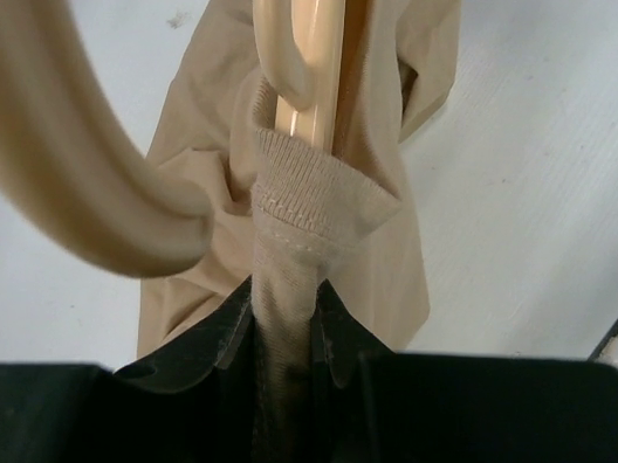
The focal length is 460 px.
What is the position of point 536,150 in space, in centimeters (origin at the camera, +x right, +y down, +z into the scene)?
(17.2, -6.1, 34.7)

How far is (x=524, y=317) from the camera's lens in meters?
0.349

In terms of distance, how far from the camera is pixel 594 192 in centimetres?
33.8

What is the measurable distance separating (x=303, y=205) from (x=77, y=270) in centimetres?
40.0

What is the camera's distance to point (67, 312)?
17.39 inches

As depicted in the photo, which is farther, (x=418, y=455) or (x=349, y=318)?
(x=349, y=318)

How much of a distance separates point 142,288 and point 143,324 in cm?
3.3

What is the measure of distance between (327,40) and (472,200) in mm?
267

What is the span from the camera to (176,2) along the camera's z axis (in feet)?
1.364

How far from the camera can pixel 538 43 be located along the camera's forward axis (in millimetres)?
346

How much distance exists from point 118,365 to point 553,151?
0.418 metres

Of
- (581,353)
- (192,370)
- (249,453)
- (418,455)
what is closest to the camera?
(418,455)

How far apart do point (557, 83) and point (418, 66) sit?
0.117m

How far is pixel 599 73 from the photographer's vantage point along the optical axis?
337mm

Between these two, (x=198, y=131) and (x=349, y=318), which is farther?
(x=198, y=131)

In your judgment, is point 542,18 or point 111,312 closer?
point 542,18

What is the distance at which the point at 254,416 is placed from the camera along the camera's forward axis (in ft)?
0.366

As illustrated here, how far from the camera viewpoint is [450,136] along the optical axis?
36.1 centimetres

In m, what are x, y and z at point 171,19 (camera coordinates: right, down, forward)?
(-0.126, -0.195, 0.417)

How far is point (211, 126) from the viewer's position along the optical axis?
1.408 feet

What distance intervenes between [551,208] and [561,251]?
3.3 cm

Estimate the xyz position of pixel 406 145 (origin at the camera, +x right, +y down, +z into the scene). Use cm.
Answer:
(7.8, -6.9, 36.8)

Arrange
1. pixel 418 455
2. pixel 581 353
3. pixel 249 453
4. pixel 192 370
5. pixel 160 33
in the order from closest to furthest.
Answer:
pixel 418 455 → pixel 192 370 → pixel 249 453 → pixel 581 353 → pixel 160 33
